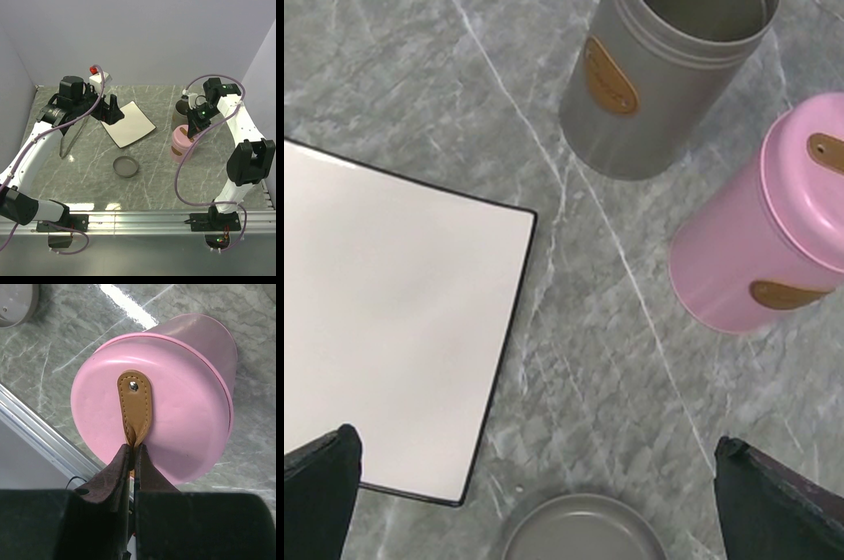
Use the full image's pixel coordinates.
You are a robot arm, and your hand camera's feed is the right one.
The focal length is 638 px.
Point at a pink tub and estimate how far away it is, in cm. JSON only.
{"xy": [799, 224], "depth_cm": 35.3}
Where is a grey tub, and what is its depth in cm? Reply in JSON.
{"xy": [669, 67], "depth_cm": 38.4}
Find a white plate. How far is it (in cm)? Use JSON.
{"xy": [326, 320], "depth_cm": 41.9}
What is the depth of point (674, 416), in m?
0.48
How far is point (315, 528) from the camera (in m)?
0.12
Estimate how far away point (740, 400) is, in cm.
49.2
